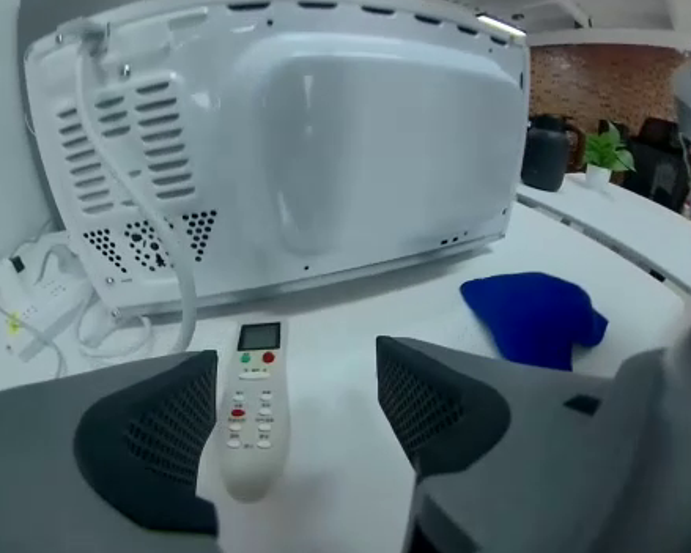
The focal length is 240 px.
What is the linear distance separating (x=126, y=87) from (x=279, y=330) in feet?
0.665

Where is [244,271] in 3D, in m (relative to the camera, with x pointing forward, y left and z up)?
(0.165, 0.073, 0.002)

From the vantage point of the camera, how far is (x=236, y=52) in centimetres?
8.2

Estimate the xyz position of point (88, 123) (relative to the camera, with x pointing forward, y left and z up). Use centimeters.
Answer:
(6.9, 14.6, 8.2)

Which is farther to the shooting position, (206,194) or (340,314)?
(340,314)

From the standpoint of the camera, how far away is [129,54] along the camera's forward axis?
59 mm

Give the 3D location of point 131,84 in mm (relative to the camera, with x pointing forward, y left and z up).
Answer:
(69, 115, 102)

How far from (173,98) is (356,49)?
0.107 meters

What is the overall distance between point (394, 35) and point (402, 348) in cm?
17.7

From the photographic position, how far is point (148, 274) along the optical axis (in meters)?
0.140

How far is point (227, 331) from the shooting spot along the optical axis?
0.610 feet

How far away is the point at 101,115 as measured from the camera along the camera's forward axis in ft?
0.231

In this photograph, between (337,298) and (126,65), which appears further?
(337,298)

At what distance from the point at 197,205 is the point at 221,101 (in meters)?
0.065

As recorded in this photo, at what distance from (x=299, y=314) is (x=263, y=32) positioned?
20.9cm

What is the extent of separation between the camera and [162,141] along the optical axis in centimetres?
9.5

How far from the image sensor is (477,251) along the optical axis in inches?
12.19

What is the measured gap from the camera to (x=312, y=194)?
142 millimetres

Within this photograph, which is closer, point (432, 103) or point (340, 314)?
point (432, 103)

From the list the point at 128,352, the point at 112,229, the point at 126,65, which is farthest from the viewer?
the point at 128,352

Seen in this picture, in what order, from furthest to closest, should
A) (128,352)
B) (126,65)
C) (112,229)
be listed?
1. (128,352)
2. (112,229)
3. (126,65)

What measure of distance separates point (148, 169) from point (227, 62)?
79 mm

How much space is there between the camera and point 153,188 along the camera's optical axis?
0.108 metres
